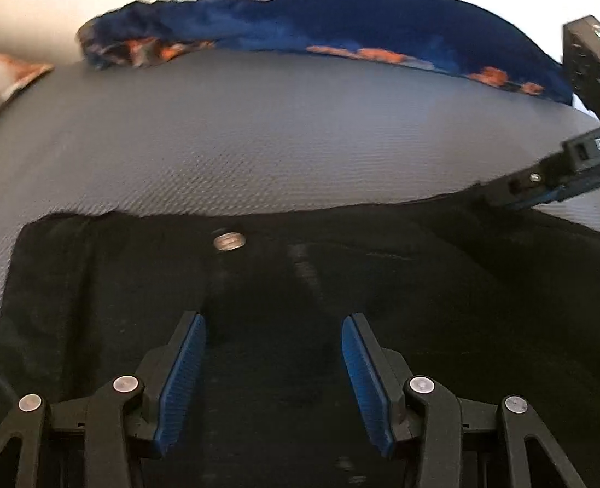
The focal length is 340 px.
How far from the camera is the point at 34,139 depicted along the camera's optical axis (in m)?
0.26

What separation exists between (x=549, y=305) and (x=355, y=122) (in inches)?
9.08

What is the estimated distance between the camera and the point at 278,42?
375mm

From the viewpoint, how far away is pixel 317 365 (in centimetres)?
14.2

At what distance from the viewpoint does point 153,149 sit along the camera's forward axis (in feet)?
0.84

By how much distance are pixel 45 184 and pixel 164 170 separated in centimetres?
10.9

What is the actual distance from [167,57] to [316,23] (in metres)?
0.20

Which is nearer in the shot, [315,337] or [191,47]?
[315,337]

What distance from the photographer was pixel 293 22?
0.35 meters

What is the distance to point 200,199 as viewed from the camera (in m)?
0.23

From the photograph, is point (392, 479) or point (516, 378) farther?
point (516, 378)

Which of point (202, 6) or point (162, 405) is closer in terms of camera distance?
point (162, 405)

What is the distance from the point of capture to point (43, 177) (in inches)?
8.82

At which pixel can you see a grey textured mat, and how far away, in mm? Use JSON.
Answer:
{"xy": [172, 145], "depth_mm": 261}

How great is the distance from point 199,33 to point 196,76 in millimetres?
78

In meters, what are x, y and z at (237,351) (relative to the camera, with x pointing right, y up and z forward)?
(-0.026, -0.046, 0.138)

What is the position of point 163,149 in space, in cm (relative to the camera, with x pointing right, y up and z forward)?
(-11.2, 7.8, 25.6)

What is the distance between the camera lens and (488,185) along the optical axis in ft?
0.65

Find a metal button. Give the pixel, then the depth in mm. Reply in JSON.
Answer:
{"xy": [231, 240], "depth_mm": 154}
